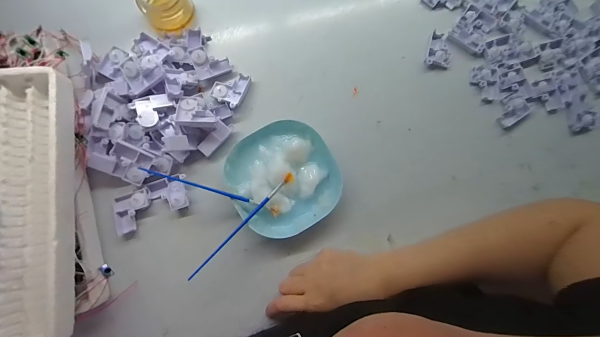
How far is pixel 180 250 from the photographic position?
0.37 metres

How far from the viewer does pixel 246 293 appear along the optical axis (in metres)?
0.37

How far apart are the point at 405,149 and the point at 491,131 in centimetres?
11.9

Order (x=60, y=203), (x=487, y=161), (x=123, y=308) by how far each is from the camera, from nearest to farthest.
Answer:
(x=60, y=203) < (x=123, y=308) < (x=487, y=161)

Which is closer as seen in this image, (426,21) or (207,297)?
(207,297)

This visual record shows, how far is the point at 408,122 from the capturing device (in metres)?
0.41

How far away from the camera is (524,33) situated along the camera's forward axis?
0.43m

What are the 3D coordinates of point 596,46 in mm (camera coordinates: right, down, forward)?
(413, -171, 422)

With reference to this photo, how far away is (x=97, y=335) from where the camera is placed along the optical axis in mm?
354

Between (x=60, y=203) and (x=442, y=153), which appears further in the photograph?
(x=442, y=153)

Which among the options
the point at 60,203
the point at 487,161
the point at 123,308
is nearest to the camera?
the point at 60,203

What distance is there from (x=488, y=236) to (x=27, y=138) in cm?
49.3

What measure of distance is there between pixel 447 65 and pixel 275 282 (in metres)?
0.37

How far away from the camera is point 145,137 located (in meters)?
0.38

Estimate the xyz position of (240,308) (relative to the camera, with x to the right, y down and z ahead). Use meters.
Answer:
(-0.072, 0.170, 0.367)

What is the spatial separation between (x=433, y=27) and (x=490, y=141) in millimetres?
179

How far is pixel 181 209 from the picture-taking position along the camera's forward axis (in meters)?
0.38

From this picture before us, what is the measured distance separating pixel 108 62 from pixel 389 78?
14.71 inches

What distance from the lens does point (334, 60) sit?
42.8cm

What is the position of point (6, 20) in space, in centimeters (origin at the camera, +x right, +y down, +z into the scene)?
(-43.3, -21.9, 44.8)

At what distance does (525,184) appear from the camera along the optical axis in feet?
1.31

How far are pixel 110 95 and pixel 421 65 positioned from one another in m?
0.41
